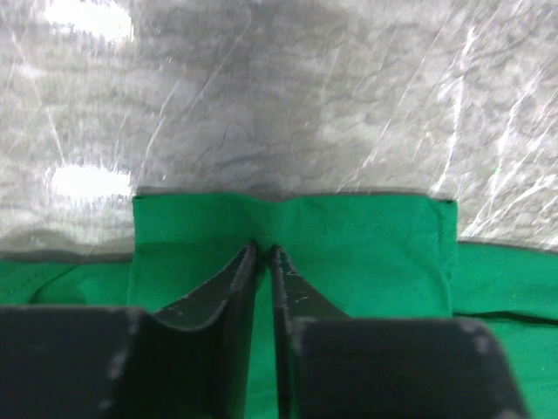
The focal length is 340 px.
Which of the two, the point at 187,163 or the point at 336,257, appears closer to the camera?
the point at 187,163

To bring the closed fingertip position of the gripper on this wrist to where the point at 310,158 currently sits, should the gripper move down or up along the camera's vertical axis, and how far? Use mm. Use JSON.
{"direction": "up", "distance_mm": 41}

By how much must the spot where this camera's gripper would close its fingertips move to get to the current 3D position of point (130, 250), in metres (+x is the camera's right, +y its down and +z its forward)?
(-0.059, -0.001, 0.001)

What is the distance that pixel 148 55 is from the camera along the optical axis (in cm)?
12.0

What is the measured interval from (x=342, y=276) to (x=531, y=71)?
5.31 inches

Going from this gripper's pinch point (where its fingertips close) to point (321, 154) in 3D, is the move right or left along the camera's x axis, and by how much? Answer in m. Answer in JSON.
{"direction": "right", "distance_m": 0.025}

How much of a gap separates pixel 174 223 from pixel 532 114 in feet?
0.61

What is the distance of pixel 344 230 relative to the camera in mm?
170

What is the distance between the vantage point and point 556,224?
217 millimetres

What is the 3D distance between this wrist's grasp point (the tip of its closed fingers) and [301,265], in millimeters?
29

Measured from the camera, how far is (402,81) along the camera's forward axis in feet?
0.49

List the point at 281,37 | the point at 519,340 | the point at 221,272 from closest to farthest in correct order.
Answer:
1. the point at 221,272
2. the point at 281,37
3. the point at 519,340

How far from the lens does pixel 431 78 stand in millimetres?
151

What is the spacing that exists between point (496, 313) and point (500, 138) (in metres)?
0.12

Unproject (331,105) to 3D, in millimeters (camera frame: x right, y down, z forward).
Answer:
(23, -45, 145)

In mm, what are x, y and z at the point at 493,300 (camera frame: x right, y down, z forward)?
(135, 56, 211)

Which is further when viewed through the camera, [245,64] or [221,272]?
[245,64]

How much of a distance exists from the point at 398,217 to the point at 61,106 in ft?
0.51

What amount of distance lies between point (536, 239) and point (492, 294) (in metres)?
0.05

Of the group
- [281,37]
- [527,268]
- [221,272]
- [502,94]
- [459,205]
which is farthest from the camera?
[527,268]

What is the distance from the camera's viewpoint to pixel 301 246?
167 mm

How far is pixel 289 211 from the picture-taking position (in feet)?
0.52

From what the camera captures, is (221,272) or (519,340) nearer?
(221,272)

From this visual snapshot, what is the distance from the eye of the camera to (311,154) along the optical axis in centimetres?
15.2

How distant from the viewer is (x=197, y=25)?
0.392 ft

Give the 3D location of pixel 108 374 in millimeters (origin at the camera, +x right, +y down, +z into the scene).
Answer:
(-15, 15, 31)

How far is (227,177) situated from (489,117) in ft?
0.43
